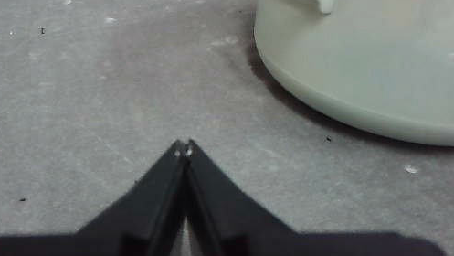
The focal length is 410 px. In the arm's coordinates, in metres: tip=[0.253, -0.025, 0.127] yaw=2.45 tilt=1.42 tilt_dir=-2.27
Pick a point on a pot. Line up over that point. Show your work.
Pot: pixel (369, 51)
Going straight down, the gripper lands: below the picture
Error right in the picture ≈ 0.117 m
Error up in the picture ≈ 0.130 m
Picture right, in the arm's axes = (cos(yaw), sin(yaw)) = (cos(2.45), sin(2.45)) = (-0.770, 0.638)
Picture up, in the arm's axes = (-sin(yaw), cos(yaw)) = (-0.638, -0.770)
Move = error right × picture right + error up × picture up = 0.117 × (-0.770, 0.638) + 0.130 × (-0.638, -0.770) = (-0.173, -0.025) m
Target = tip + move = (0.253, -0.025) + (-0.173, -0.025) = (0.080, -0.050) m
Length of the move = √((-0.173)² + (-0.025)²) = 0.175 m
Lined up already (within 0.02 m)? 0.175 ≥ 0.02, so no
